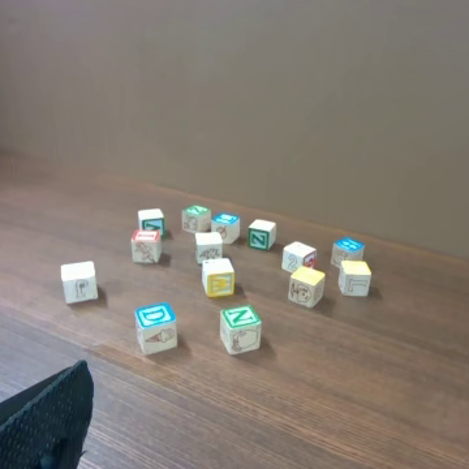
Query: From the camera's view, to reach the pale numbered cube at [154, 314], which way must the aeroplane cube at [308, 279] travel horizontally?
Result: Left
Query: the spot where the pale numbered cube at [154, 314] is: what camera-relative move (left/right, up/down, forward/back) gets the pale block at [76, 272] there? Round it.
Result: Right by 10cm, down by 3cm, back by 5cm
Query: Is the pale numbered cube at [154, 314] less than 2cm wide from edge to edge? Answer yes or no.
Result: No
